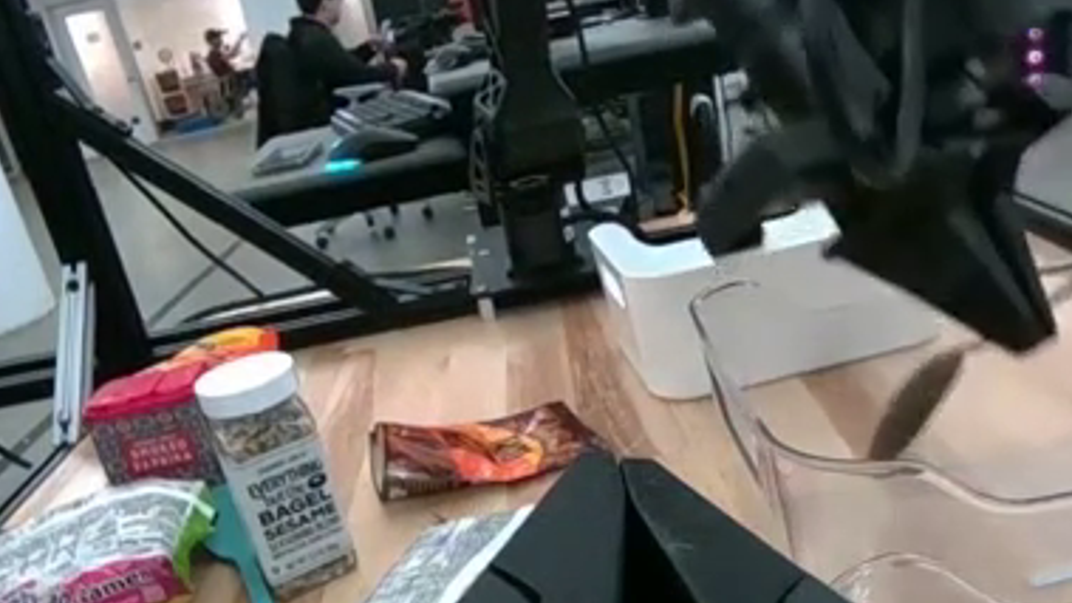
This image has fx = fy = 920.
The real-world width of the seasoning bottle at (261, 420) is close to 1.7 inches.
From one end to the other, the seasoning bottle at (261, 420) is roughly 4.5 inches.
The seasoning bottle at (261, 420) and the white label at (281, 488) are 1.4 inches apart.
The white label at (281, 488) has a width of 1.6 inches.
